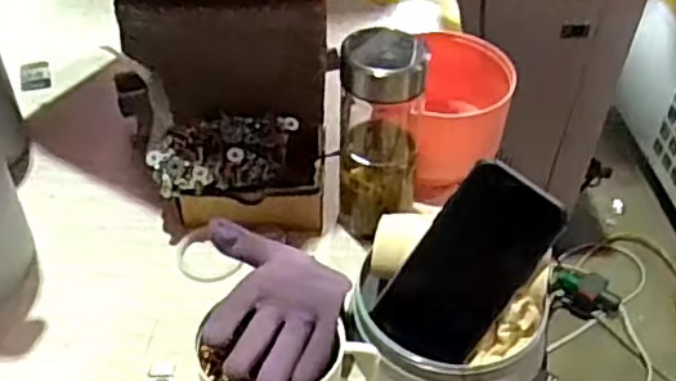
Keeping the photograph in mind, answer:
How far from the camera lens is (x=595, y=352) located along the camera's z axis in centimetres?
144.4

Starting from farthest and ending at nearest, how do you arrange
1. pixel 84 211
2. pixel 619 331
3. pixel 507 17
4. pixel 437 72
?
pixel 619 331, pixel 507 17, pixel 437 72, pixel 84 211

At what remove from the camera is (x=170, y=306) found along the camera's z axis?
659mm

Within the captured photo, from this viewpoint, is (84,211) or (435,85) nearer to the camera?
(84,211)

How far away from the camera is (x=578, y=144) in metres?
1.400

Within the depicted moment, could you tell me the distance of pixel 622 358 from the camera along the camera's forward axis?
1.430m

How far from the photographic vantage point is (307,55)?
707mm

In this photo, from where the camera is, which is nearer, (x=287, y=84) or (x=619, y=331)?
(x=287, y=84)

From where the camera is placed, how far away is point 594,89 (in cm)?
132.7

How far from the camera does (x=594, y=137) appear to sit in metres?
1.394

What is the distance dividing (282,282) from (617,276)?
1194 mm

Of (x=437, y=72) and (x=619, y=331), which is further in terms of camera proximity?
(x=619, y=331)

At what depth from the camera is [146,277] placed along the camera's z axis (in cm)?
68.4

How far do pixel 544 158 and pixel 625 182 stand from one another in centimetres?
53.7

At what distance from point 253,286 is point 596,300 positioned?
1.134 metres

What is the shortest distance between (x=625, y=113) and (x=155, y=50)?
4.738 ft

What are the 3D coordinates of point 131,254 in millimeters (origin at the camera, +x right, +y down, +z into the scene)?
(-192, 60, 705)

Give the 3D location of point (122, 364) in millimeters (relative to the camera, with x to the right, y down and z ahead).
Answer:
(-176, 143, 617)

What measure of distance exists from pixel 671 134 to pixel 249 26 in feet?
4.242

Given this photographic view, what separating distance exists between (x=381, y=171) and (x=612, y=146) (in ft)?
4.466

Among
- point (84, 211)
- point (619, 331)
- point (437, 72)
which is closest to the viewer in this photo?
point (84, 211)

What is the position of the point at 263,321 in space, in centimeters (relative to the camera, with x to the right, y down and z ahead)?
(-5.5, 9.7, 55.6)

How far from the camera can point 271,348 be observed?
1.788ft
